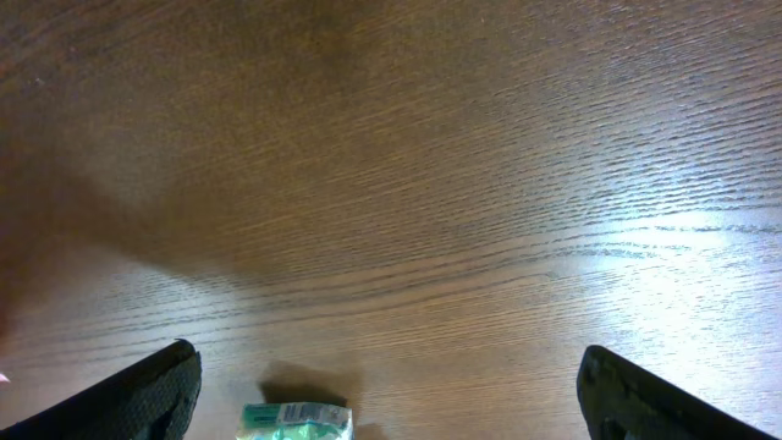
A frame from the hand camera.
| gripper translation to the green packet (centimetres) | left by 5.2, down by 15.1 and forward by 10.3 |
